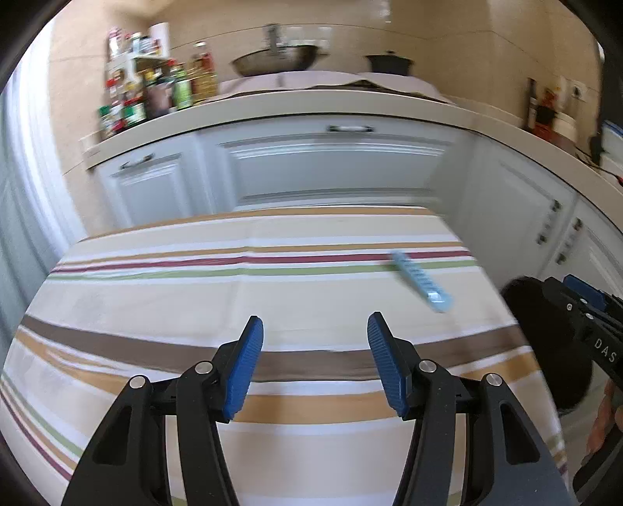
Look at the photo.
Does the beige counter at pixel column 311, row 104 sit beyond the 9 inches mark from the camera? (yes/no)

yes

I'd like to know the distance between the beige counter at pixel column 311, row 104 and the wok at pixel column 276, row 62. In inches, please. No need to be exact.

11

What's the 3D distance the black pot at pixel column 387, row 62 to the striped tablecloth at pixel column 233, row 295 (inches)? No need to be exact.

35

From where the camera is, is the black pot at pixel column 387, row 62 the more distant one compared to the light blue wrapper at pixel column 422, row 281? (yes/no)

yes

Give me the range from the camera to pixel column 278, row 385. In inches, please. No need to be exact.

6

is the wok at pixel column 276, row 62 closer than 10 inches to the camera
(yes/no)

no

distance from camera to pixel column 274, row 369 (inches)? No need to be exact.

7

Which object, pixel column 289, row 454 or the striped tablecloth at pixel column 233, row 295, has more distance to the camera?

striped tablecloth at pixel column 233, row 295

